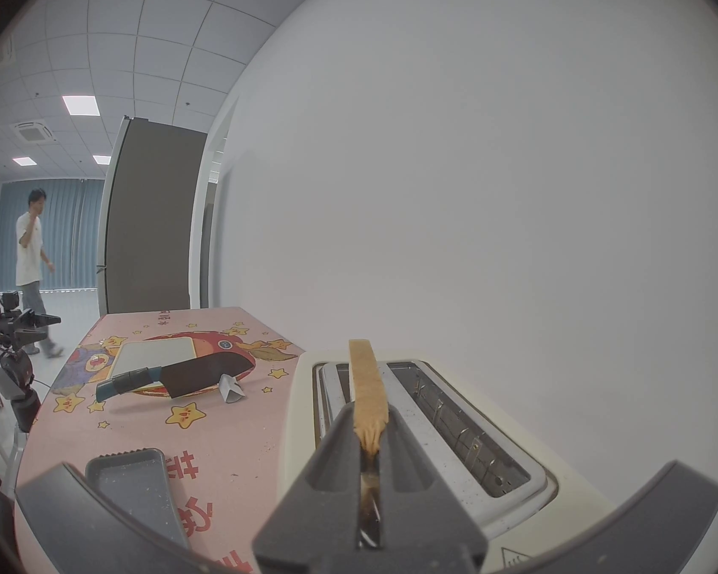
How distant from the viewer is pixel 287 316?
24.40 inches

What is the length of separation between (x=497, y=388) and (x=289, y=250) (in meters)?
0.577

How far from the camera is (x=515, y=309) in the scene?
0.238 meters

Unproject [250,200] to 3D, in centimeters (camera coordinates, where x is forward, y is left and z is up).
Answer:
(85.5, 46.2, 36.8)

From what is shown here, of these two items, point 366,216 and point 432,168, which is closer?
point 432,168

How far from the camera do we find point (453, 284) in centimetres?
29.7

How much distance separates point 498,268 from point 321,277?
366 millimetres

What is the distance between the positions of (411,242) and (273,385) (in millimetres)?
359

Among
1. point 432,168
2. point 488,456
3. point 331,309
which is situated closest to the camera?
point 488,456

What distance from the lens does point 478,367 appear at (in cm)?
26.9

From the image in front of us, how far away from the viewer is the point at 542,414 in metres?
0.200

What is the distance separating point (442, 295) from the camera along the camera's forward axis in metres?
0.309

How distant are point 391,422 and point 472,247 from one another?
272mm

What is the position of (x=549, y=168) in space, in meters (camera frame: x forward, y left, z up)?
(0.199, -0.237, 0.152)

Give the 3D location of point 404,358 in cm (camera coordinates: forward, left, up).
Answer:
(18.7, -4.0, -6.4)

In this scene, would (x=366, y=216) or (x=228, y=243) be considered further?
(x=228, y=243)

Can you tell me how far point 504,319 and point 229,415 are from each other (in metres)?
0.416

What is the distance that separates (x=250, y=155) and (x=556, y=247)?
118.9cm

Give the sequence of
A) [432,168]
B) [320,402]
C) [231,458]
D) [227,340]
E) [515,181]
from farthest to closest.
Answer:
[227,340]
[432,168]
[515,181]
[231,458]
[320,402]

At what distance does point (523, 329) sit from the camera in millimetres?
231

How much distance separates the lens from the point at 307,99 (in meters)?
0.581

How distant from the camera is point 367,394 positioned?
3.32 inches

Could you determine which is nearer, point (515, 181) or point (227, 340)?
point (515, 181)
